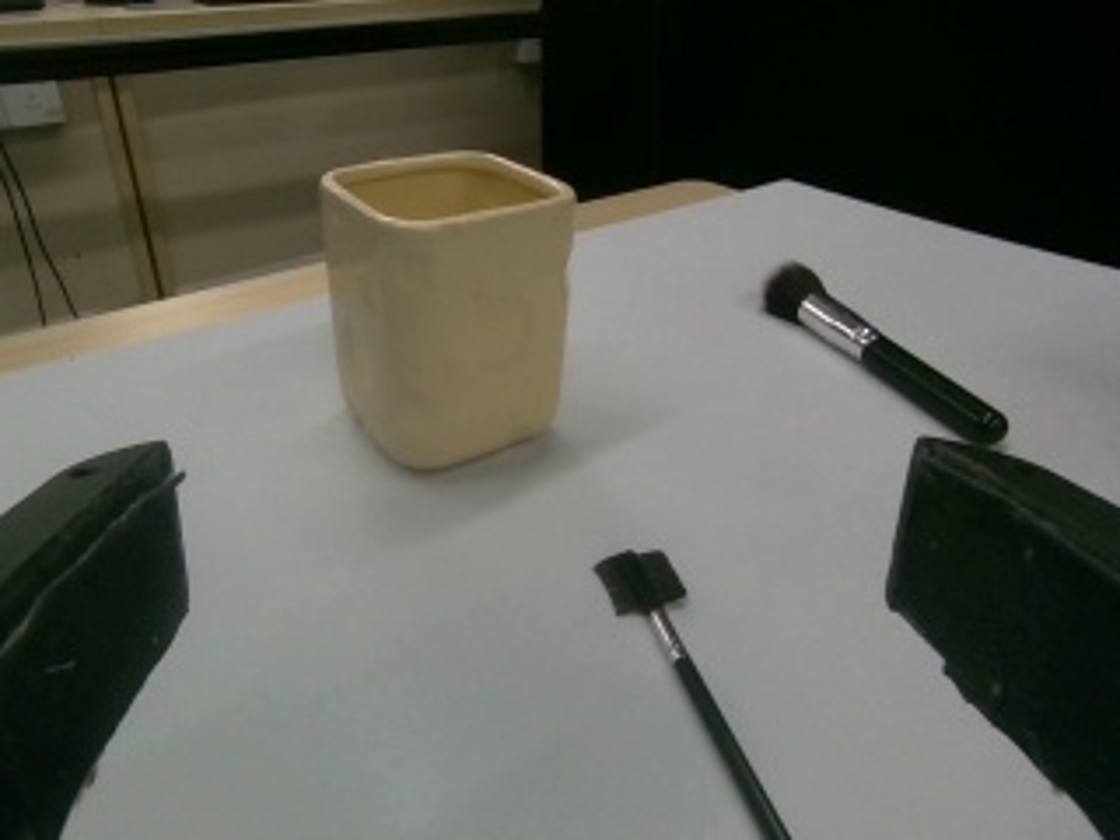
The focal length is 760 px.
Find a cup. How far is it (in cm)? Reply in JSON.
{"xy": [411, 288], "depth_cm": 26.5}
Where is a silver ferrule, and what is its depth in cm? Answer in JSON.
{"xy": [831, 323], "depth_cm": 40.9}
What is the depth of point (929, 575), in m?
0.081
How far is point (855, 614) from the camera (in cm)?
25.4
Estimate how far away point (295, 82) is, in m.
1.490
